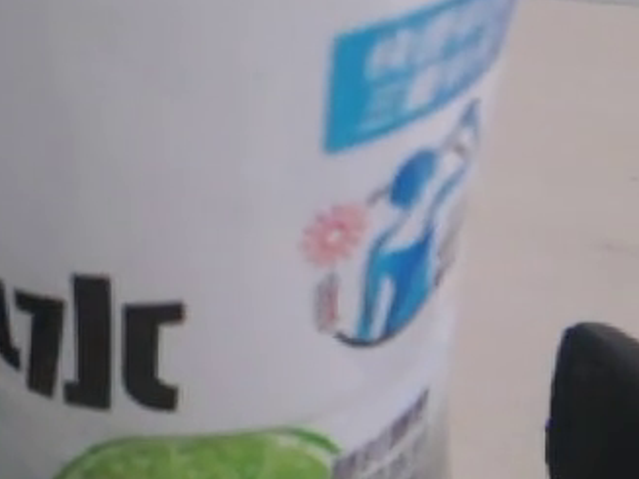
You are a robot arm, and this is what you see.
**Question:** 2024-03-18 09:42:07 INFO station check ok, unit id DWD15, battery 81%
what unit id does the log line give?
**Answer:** the unit id in the log is DWD15.

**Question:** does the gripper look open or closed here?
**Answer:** can't tell, only one finger shows

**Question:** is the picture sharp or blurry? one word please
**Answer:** blurry

**Question:** Shift needed to aim at the label at column 163, row 245, excluding any forward motion? Give it in cm. Leave out the unit. Count right and down as positive.
**Answer:** [-0.5, -3.3]

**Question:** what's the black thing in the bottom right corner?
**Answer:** it looks like the rounded tip of one of the gripper's fingers.

